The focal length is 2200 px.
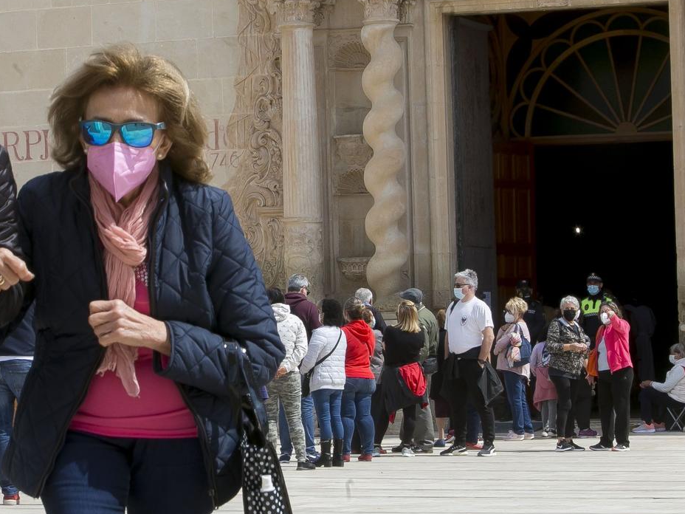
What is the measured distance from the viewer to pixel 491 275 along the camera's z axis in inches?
980

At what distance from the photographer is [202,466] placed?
554 cm

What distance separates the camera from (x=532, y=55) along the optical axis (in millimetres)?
26226

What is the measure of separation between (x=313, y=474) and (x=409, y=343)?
211 cm

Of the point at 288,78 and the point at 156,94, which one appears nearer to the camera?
the point at 156,94

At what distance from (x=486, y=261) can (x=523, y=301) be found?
8.23ft

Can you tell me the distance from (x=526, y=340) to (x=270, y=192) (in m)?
3.23

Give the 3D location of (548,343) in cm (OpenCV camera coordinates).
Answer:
(194, 82, 2105)

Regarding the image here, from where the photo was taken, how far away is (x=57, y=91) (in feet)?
19.2

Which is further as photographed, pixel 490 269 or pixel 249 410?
pixel 490 269

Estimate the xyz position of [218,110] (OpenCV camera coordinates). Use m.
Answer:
(-1.34, -1.58, 23.77)

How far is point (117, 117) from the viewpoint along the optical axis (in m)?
5.63

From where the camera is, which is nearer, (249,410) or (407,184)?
(249,410)

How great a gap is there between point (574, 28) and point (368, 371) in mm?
8273

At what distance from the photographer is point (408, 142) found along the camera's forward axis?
23.3m

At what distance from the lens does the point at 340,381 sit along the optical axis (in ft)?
59.8

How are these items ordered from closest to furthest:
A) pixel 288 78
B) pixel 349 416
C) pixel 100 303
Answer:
pixel 100 303 < pixel 349 416 < pixel 288 78

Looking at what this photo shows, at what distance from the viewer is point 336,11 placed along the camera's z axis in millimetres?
23600

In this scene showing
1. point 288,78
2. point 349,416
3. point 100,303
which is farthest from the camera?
point 288,78

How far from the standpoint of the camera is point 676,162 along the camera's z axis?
22715 mm

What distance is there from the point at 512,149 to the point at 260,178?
384cm

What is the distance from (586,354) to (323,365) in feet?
11.7

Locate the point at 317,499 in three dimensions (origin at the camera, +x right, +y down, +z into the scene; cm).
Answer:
(-17, 163, 1487)
